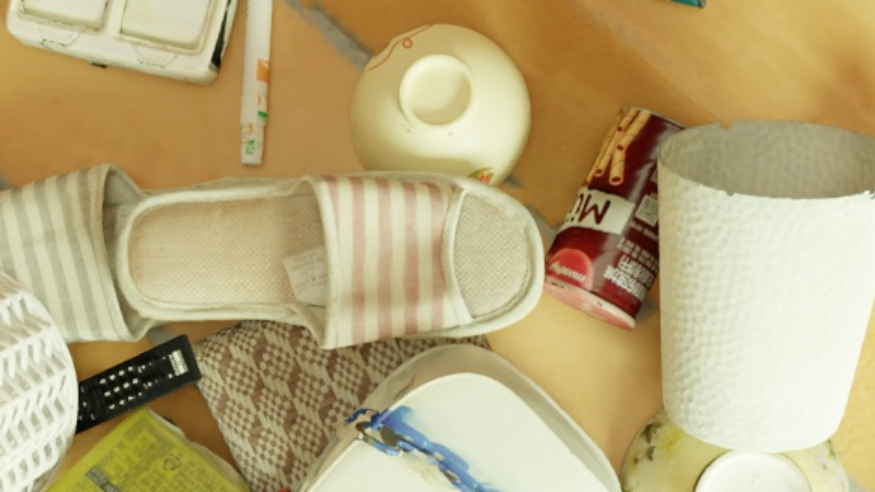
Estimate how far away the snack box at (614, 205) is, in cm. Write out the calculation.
Edge pixels: (665, 116), (582, 311)
True size ≈ 13.1 cm
Size in the image = √((665 - 582)² + (311 - 116)²) = 212 px
Focal length ≈ 1380 px
Distance = focal length · true size / size in the image = 1380 · 13.1 / 212 = 85.3 cm
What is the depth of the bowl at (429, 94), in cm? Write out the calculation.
Edge pixels: (351, 103), (530, 103)
True size ≈ 11.2 cm
Size in the image = 530 - 351 = 179 px
Distance = focal length · true size / size in the image = 1380 · 11.2 / 179 = 86.3 cm
